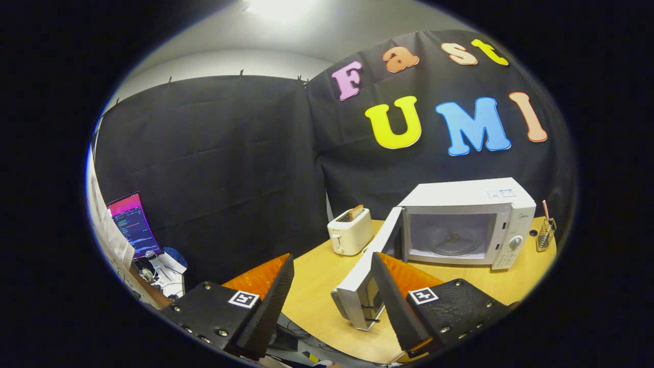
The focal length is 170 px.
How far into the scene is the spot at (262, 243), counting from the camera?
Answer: Maybe 87.3 cm.
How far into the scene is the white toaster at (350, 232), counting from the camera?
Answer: Maybe 59.3 cm.
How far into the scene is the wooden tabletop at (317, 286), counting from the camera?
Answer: Maybe 47.5 cm.
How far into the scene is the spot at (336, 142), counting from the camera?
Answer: Maybe 105.8 cm.
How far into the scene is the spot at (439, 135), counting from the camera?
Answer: Maybe 63.3 cm.
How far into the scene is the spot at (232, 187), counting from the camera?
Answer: Maybe 78.4 cm.
